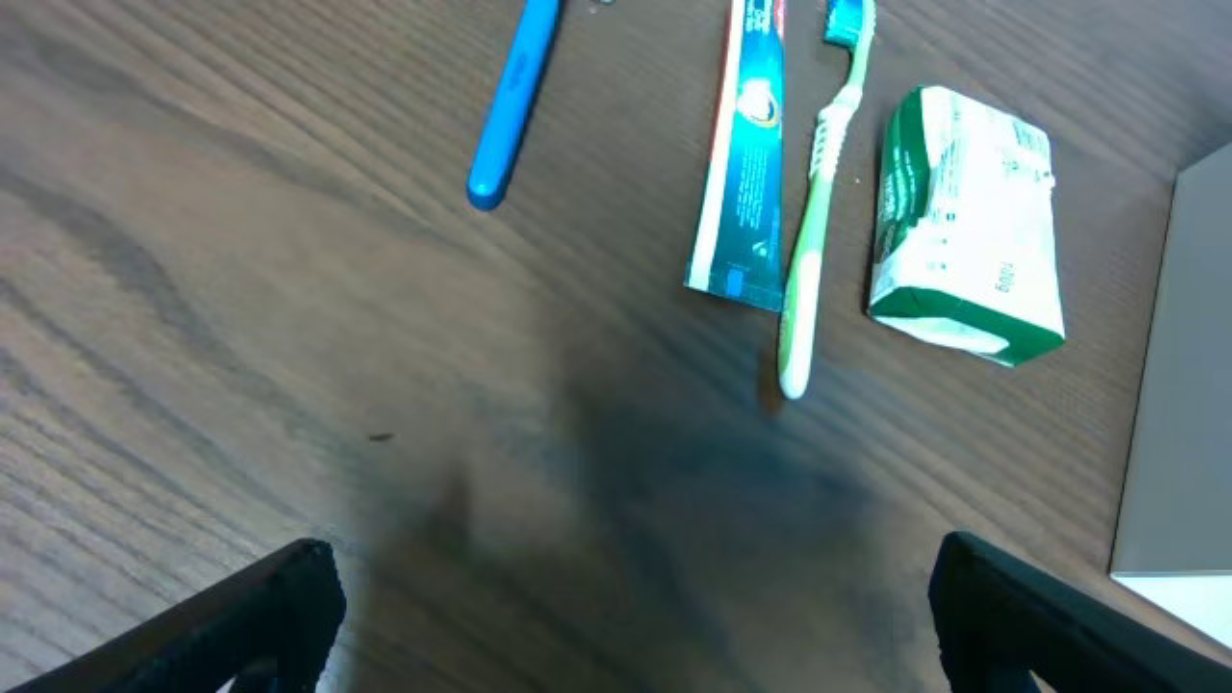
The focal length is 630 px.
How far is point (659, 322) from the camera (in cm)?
19.5
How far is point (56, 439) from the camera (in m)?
0.152
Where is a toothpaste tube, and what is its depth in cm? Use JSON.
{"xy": [738, 260], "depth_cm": 19.9}
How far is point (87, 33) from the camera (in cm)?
19.2
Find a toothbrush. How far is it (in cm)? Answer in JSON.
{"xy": [794, 333], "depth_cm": 19.2}
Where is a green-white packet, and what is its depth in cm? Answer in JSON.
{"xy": [965, 291], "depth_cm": 18.4}
